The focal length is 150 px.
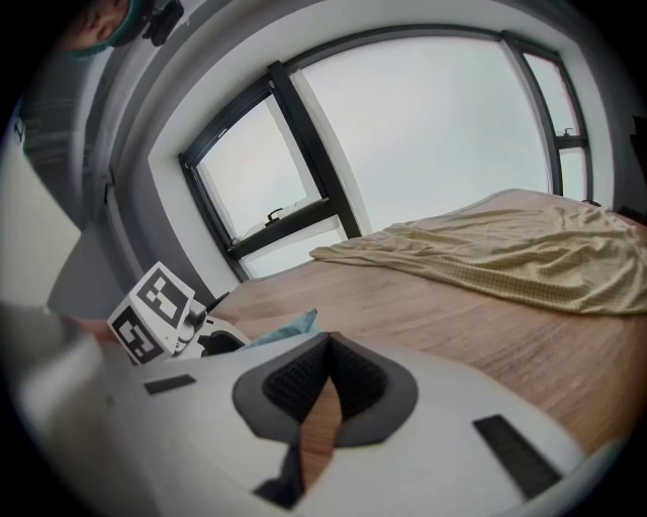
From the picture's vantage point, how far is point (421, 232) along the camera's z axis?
375mm

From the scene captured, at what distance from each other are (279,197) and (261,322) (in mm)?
786

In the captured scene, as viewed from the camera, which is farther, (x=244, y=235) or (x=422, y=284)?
(x=244, y=235)

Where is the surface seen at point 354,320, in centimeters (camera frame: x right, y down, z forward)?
(4.6, 10.8, 24.0)

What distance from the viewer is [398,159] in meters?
0.703

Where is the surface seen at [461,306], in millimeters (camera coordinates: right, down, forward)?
(185, 70, 164)

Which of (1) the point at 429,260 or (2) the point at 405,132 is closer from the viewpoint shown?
(1) the point at 429,260

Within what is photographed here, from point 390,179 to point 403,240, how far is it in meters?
0.572

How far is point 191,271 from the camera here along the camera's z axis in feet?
2.664

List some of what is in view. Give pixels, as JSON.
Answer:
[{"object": "blue sleeve", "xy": [290, 327]}]

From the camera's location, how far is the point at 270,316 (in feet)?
1.175

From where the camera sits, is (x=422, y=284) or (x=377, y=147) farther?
(x=377, y=147)

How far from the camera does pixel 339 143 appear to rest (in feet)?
2.373

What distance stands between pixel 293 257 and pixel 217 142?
98.1 cm

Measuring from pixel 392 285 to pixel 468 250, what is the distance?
0.540 ft

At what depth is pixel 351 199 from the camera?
0.790 metres

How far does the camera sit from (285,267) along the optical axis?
1092 mm

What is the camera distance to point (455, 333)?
5.47 inches
